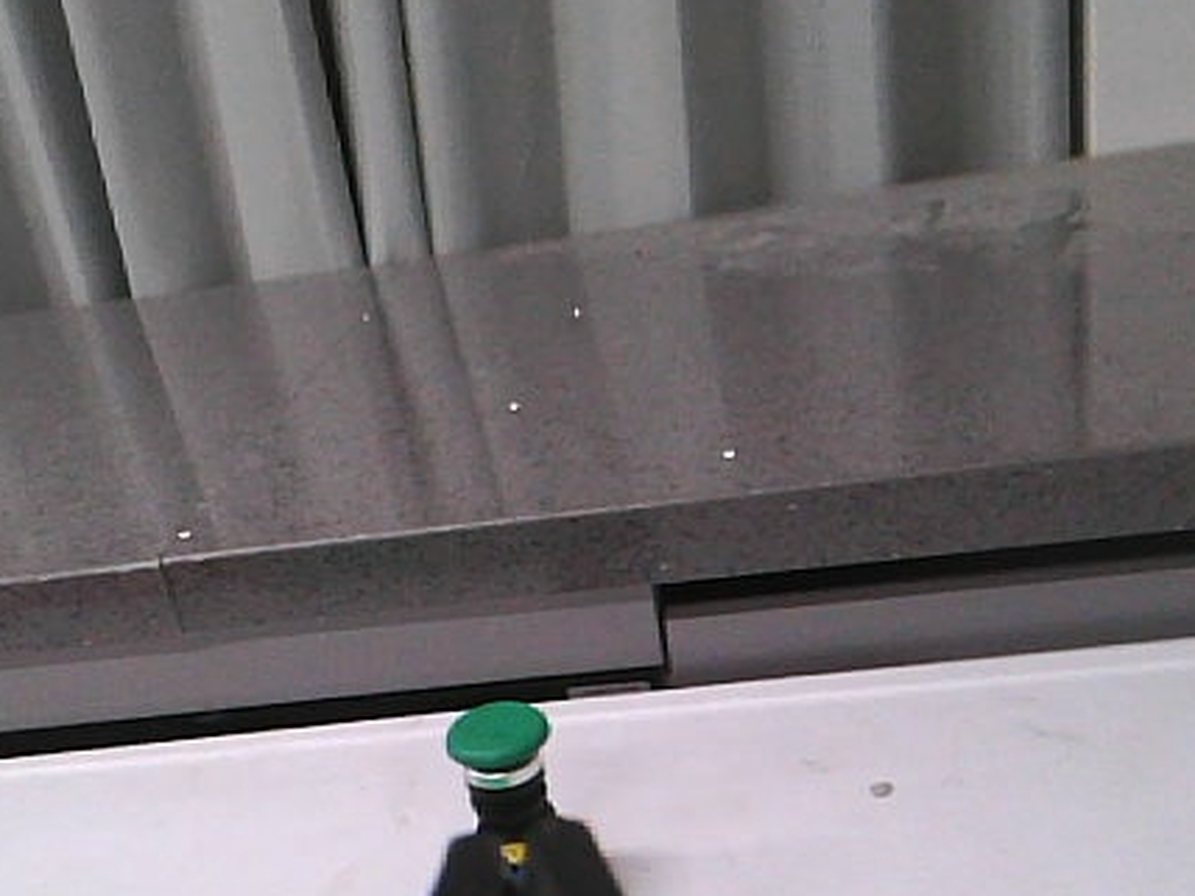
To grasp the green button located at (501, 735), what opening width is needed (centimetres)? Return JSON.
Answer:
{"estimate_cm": 3.6}
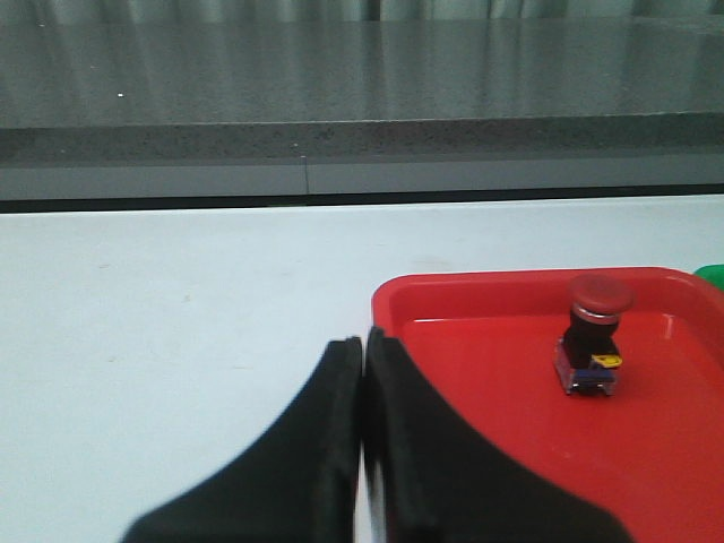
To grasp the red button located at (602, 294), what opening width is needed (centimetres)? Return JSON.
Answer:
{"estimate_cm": 3.6}
